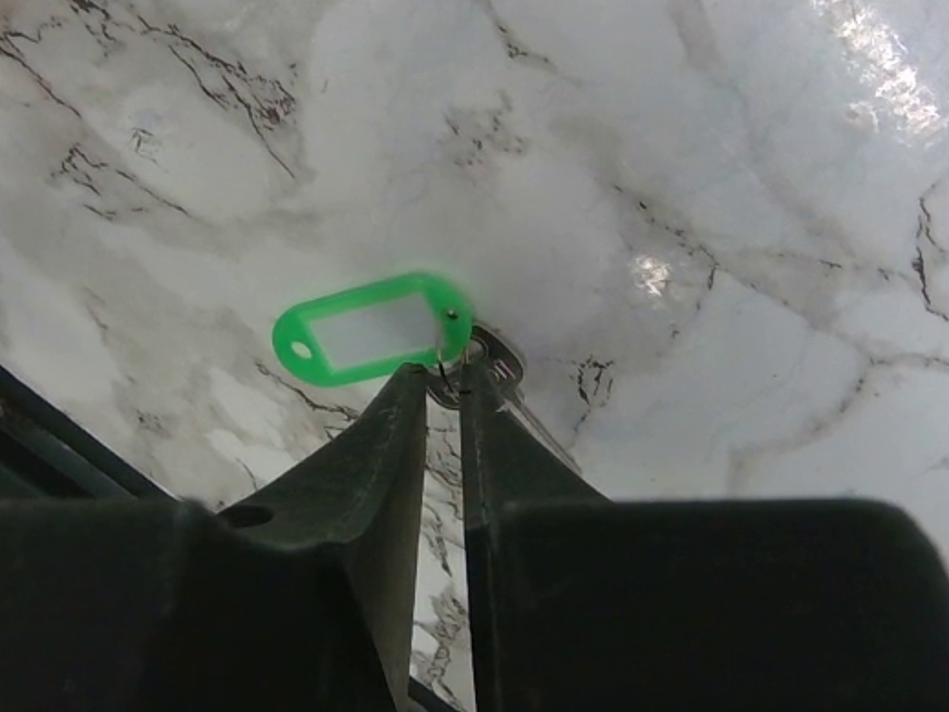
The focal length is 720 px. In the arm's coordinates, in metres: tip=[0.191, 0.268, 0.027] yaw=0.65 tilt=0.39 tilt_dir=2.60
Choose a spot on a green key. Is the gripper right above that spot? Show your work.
Green key: at (372, 337)
Going straight down, the gripper lands at: (453, 341)
Offset right in the picture ≈ -0.020 m
Offset up in the picture ≈ -0.001 m
Picture right, in the arm's axes = (cos(yaw), sin(yaw)) = (cos(0.65), sin(0.65)) = (0.796, 0.605)
Picture up, in the arm's axes = (-sin(yaw), cos(yaw)) = (-0.605, 0.796)
Move = offset right * picture right + offset up * picture up = -0.020 * (0.796, 0.605) + (-0.001) * (-0.605, 0.796) = (-0.015, -0.013) m
Goal = tip + move = (0.191, 0.268) + (-0.015, -0.013) = (0.176, 0.255) m
Distance to move = sqrt((-0.015)^2 + (-0.013)^2) = 0.01985 m
Lined up (within 0.02 m)? 0.01985 < 0.02, so yes
